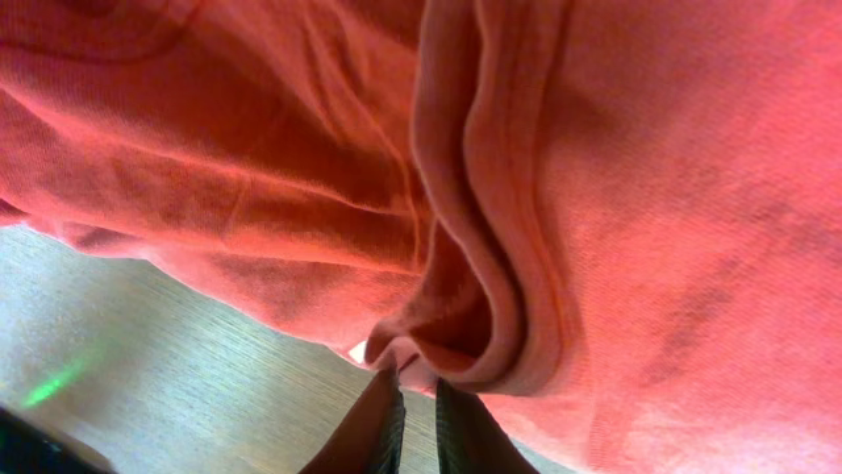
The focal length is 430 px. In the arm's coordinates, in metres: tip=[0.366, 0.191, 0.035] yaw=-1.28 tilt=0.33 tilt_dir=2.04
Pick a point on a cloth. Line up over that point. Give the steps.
Cloth: pixel (509, 186)
Spot straight below the gripper: (441, 335)
Offset right in the image ~ 0.013 m
Offset up in the image ~ 0.043 m
Image right, in the arm's axes = (cos(yaw), sin(yaw)) = (cos(-1.28), sin(-1.28)) = (0.287, -0.958)
Image up, in the arm's axes = (-sin(yaw), cos(yaw)) = (0.958, 0.287)
Move = offset right * image right + offset up * image up = 0.013 * (0.287, -0.958) + 0.043 * (0.958, 0.287) = (0.045, 0.000) m
New position = tip + move = (0.366, 0.191) + (0.045, 0.000) = (0.411, 0.191) m
Length of the move = sqrt(0.045**2 + 0.000**2) = 0.045 m
Lined up to begin with (within 0.02 m)? 0.045 >= 0.02, so no
